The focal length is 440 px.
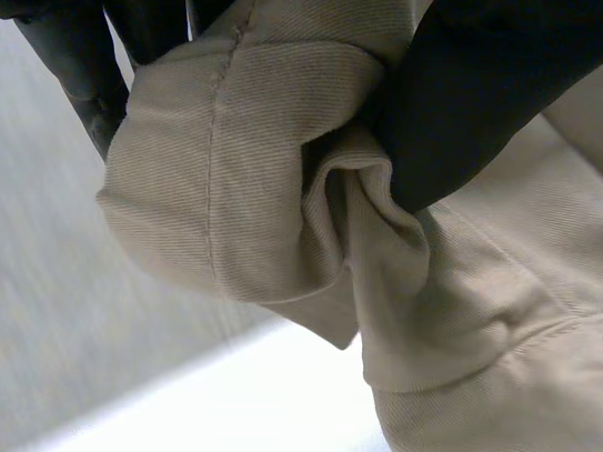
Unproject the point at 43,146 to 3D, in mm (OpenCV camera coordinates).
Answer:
(-369, -115, 607)

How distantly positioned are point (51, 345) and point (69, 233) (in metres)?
0.17

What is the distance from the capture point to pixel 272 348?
2.247 ft

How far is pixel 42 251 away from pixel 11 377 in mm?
184

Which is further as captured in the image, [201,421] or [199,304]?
[199,304]

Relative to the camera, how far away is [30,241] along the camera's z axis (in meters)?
0.60

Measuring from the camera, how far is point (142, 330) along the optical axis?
67.7 centimetres

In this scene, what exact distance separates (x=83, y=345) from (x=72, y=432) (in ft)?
0.41

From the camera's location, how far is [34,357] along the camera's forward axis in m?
0.61

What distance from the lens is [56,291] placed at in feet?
2.03

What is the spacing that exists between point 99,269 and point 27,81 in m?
0.28

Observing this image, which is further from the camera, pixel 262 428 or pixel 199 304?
pixel 199 304

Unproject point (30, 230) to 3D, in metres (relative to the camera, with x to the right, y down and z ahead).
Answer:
(-0.387, 0.006, 0.602)

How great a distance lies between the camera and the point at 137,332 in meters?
0.67

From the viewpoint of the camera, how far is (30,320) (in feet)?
1.99

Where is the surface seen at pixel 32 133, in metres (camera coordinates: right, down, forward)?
(-0.381, -0.131, 0.601)

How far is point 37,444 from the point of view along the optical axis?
61.1 cm

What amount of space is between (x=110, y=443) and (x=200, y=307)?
0.24 meters

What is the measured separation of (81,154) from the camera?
2.066ft

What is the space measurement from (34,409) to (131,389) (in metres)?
0.14
